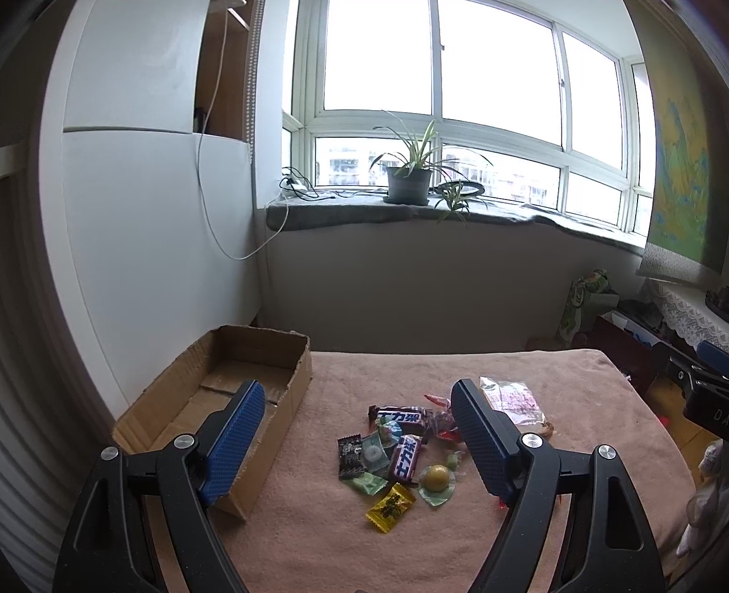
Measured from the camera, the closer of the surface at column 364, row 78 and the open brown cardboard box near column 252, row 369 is the open brown cardboard box near column 252, row 369.
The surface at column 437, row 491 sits 23.7 centimeters from the camera.
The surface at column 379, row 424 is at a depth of 31.0 centimeters.
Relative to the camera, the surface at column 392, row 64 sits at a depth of 119.9 centimeters.
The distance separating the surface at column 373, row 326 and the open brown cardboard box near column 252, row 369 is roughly 55.4 centimeters.
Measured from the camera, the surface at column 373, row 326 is 92.6 centimeters away.
